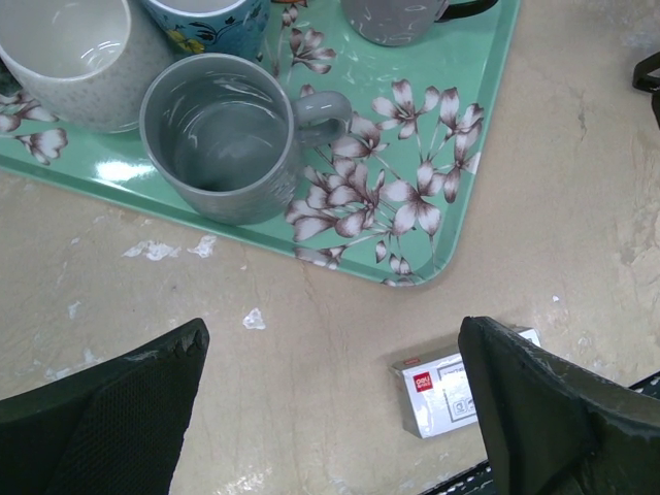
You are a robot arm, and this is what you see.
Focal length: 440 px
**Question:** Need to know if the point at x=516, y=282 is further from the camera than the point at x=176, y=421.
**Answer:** yes

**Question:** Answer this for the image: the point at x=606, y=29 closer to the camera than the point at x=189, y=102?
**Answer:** no

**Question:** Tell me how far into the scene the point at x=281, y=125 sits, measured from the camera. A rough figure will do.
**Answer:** roughly 35 centimeters

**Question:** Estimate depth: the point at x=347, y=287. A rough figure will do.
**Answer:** roughly 36 centimeters

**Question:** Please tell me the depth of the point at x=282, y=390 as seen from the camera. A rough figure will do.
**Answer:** roughly 35 centimeters

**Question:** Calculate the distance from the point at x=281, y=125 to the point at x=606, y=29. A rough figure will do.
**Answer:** roughly 32 centimeters

